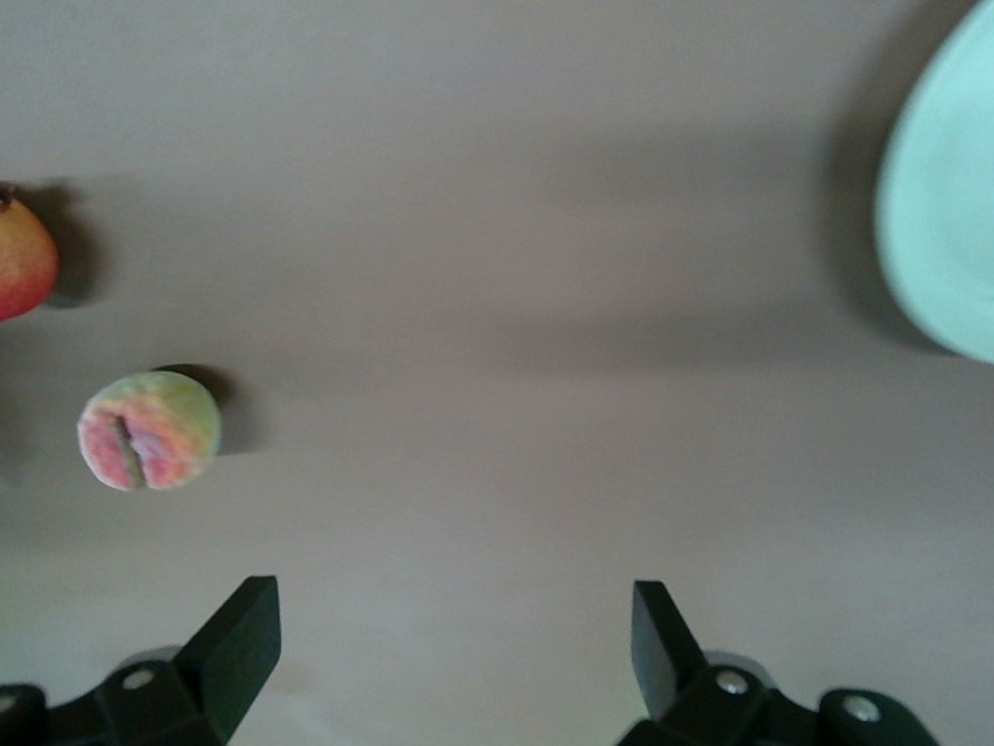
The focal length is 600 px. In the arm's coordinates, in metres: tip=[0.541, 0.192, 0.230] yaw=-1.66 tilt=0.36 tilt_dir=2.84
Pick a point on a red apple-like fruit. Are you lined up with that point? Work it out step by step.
Red apple-like fruit: pixel (28, 257)
Going straight down, the gripper lands at: (508, 307)
Error right in the picture ≈ -0.263 m
Error up in the picture ≈ 0.040 m
Picture right, in the arm's axes = (cos(yaw), sin(yaw)) = (cos(-1.66), sin(-1.66)) = (-0.089, -0.996)
Picture up, in the arm's axes = (-sin(yaw), cos(yaw)) = (0.996, -0.089)
Move = error right × picture right + error up × picture up = -0.263 × (-0.089, -0.996) + 0.040 × (0.996, -0.089) = (0.063, 0.258) m
New position = tip + move = (0.541, 0.192) + (0.063, 0.258) = (0.604, 0.450) m
Distance to move = √(0.063² + 0.258²) = 0.266 m
Lined up (within 0.02 m)? 0.266 ≥ 0.02, so no
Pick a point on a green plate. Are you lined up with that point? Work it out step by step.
Green plate: pixel (937, 177)
Going straight down, the gripper lands at: (508, 307)
Error right in the picture ≈ 0.224 m
Error up in the picture ≈ 0.077 m
Picture right, in the arm's axes = (cos(yaw), sin(yaw)) = (cos(-1.66), sin(-1.66)) = (-0.089, -0.996)
Picture up, in the arm's axes = (-sin(yaw), cos(yaw)) = (0.996, -0.089)
Move = error right × picture right + error up × picture up = 0.224 × (-0.089, -0.996) + 0.077 × (0.996, -0.089) = (0.057, -0.230) m
New position = tip + move = (0.541, 0.192) + (0.057, -0.230) = (0.598, -0.038) m
Distance to move = √(0.057² + (-0.230)²) = 0.237 m
Lined up (within 0.02 m)? 0.237 ≥ 0.02, so no
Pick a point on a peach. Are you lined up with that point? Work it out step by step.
Peach: pixel (146, 428)
Going straight down, the gripper lands at: (508, 307)
Error right in the picture ≈ -0.209 m
Error up in the picture ≈ -0.056 m
Picture right, in the arm's axes = (cos(yaw), sin(yaw)) = (cos(-1.66), sin(-1.66)) = (-0.089, -0.996)
Picture up, in the arm's axes = (-sin(yaw), cos(yaw)) = (0.996, -0.089)
Move = error right × picture right + error up × picture up = -0.209 × (-0.089, -0.996) + (-0.056) × (0.996, -0.089) = (-0.037, 0.213) m
New position = tip + move = (0.541, 0.192) + (-0.037, 0.213) = (0.504, 0.405) m
Distance to move = √((-0.037)² + 0.213²) = 0.216 m
Lined up (within 0.02 m)? 0.216 ≥ 0.02, so no
